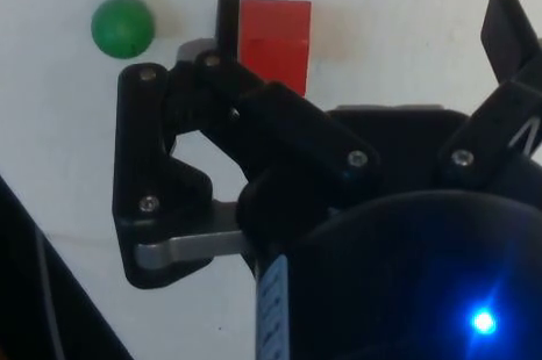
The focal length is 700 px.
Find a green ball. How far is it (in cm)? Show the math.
Position in the image: (122, 24)
Opposite edges: (92, 26), (154, 26)
Size in the image = 154 − 92 = 62 px
Actual size ≈ 4.1 cm
Depth = focal length × actual size / size in the image = 700 × 4.1 / 62 = 46.3 cm
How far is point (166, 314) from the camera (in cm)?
77.5
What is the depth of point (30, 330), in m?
0.94
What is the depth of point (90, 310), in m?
0.80
